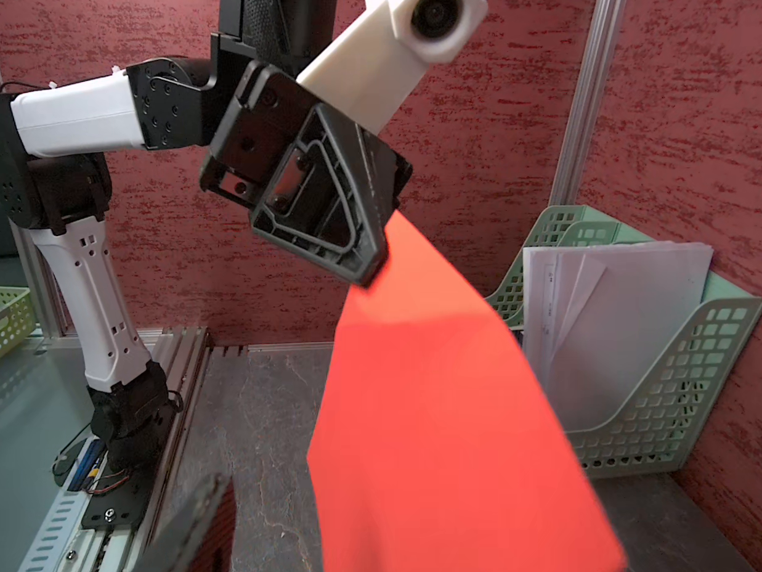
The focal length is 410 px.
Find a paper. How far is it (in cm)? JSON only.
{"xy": [605, 324], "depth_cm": 54.7}
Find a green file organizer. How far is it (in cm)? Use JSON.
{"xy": [646, 440], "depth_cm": 57.2}
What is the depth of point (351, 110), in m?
0.209
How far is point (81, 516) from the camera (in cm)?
52.0
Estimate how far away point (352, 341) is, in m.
0.157
